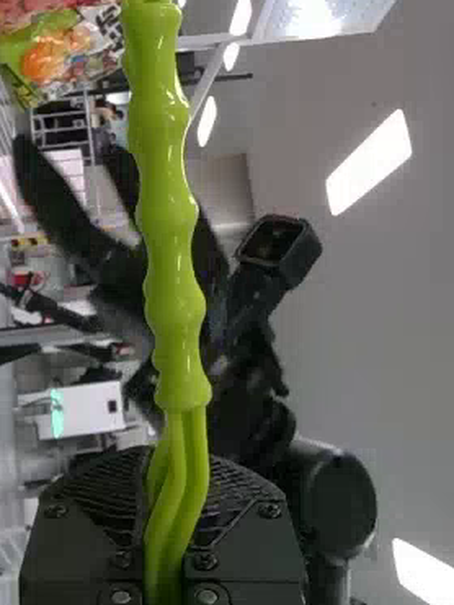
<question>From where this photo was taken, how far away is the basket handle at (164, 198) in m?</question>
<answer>about 0.150 metres</answer>
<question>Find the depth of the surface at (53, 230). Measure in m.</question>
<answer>about 0.301 metres</answer>
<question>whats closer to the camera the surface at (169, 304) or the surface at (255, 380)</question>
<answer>the surface at (169, 304)</answer>
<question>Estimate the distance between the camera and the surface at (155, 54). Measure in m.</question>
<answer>about 0.143 metres</answer>
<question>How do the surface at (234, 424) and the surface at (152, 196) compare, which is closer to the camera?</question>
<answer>the surface at (152, 196)</answer>
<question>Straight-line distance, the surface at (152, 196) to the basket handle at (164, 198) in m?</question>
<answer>about 0.003 metres</answer>
